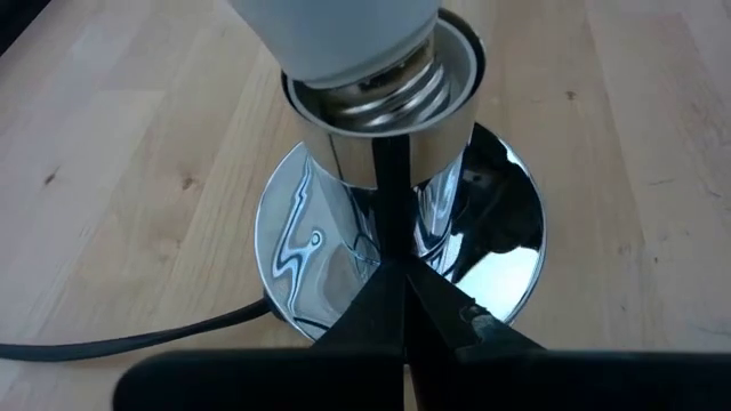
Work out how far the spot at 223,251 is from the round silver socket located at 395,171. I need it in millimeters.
About 91 mm
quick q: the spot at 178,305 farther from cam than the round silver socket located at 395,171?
Yep
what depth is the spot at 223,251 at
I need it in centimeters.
About 14.4 cm
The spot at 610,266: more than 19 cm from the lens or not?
Nope
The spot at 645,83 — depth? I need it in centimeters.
About 16.3 cm
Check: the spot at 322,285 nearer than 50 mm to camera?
Nope
